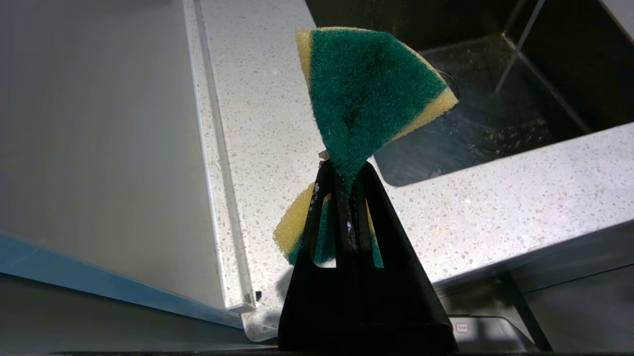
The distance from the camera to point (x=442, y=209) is 32.4 cm.
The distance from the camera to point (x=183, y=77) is 31.5 cm.
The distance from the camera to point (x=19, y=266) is 9.4 cm.
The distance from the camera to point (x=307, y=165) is 36.1 cm.
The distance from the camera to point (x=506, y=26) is 72.4 cm.
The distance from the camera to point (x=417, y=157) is 62.4 cm.
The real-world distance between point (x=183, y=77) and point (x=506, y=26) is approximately 74.0 cm.
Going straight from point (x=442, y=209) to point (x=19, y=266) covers 31.5 cm.
